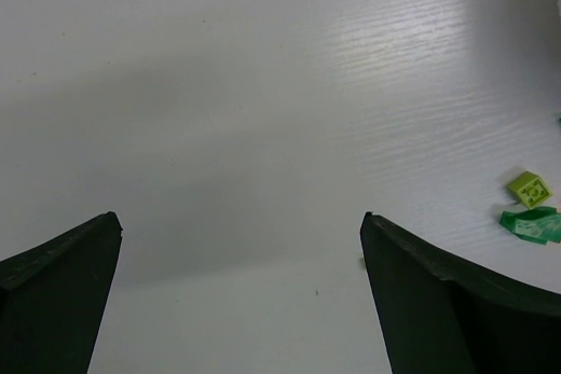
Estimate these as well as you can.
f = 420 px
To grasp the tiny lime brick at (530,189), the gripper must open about 1.7 centimeters.
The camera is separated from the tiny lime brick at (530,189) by 25.8 centimeters.
